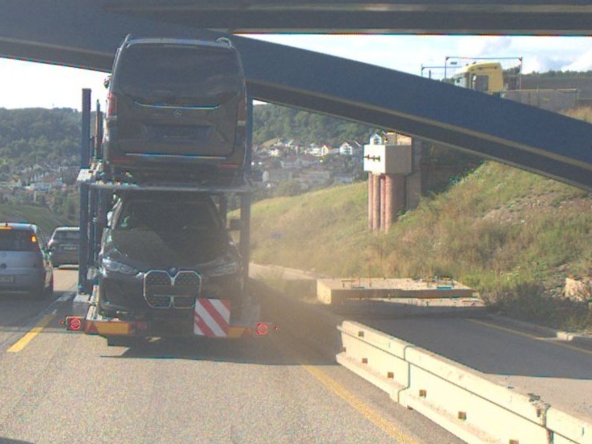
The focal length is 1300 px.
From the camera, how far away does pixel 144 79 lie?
16081 millimetres

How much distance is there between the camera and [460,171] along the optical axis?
6029 cm

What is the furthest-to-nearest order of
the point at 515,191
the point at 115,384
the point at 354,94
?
the point at 515,191 → the point at 354,94 → the point at 115,384

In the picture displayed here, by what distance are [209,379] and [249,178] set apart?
14.6ft

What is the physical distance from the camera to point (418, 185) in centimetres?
6064

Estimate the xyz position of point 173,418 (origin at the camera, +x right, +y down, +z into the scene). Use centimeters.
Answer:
(-99, 153, 1057)

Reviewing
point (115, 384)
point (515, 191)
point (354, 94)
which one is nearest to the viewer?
point (115, 384)

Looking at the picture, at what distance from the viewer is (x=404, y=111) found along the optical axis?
29100mm

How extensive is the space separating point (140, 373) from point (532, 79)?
5362 cm

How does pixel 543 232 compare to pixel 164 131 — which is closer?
pixel 164 131

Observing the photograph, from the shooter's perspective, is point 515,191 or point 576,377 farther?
point 515,191

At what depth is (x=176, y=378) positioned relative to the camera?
44.2ft

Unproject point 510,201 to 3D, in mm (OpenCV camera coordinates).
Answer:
(7560, -695, 47356)

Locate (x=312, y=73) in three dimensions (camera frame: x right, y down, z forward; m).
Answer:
(0.34, -3.12, 28.82)

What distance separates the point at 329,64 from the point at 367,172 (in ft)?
121

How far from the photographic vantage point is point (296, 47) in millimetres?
28750

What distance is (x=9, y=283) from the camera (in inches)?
1045

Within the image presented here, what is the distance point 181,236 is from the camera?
16.3 meters

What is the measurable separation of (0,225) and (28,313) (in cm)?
449

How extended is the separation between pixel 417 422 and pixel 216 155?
6.27 metres

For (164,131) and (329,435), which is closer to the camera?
(329,435)

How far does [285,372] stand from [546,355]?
152 inches

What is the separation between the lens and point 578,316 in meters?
21.3
